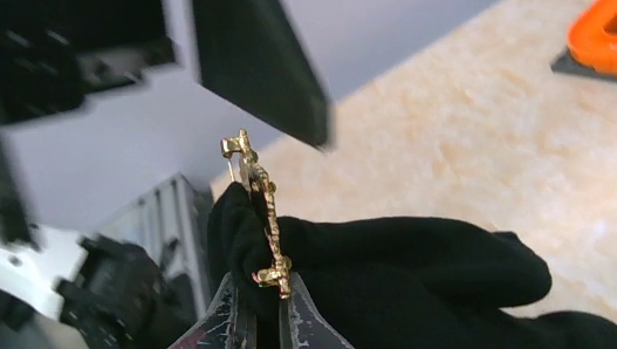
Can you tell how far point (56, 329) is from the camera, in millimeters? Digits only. 634
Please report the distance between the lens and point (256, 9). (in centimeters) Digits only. 13.6
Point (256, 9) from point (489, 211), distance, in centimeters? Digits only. 38.1
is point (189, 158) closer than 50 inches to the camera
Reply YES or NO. YES.
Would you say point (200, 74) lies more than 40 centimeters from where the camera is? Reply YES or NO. NO.
